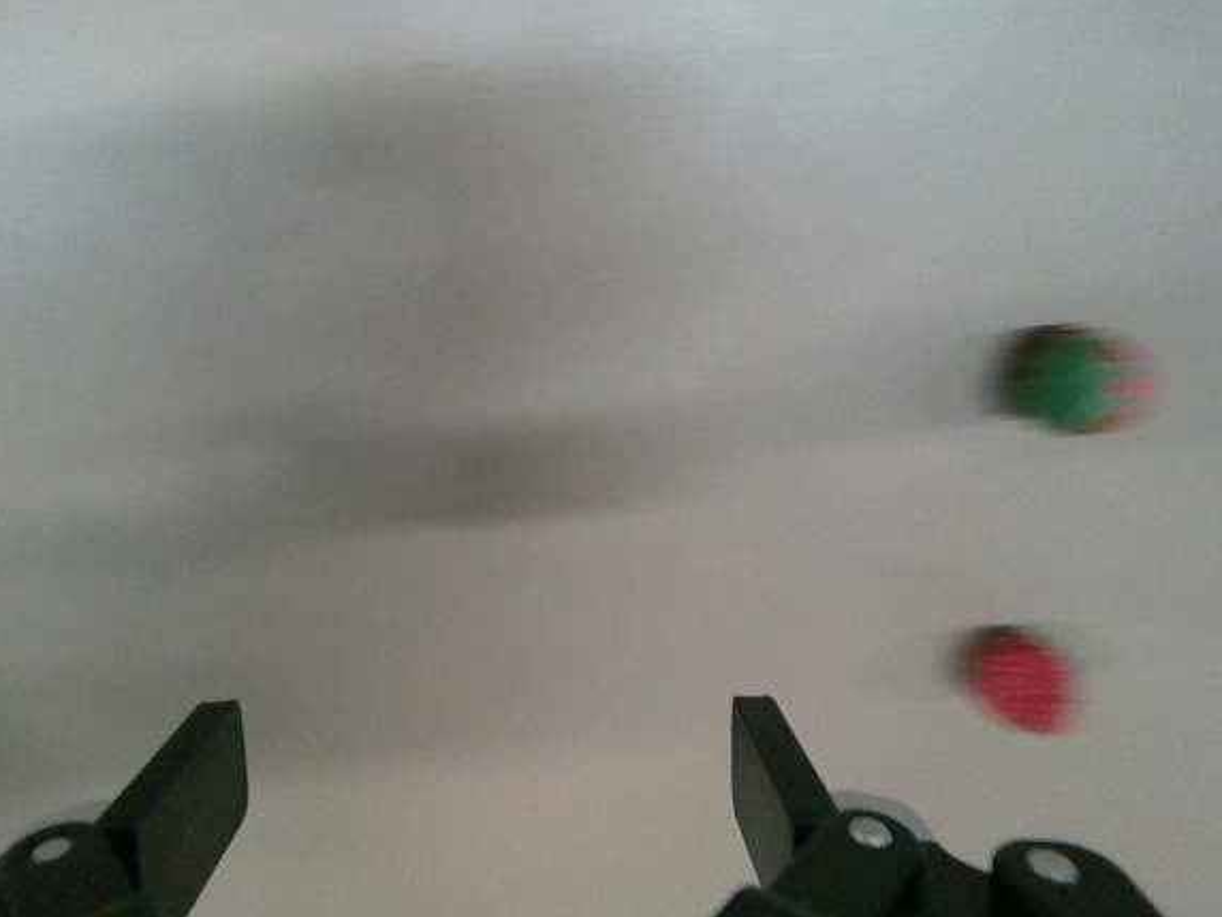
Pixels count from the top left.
The longest side of the greener berry at (1075,377) is approximately 5 cm.
A grasp on the greener berry at (1075,377) requires a jaw opening of about 3 cm.
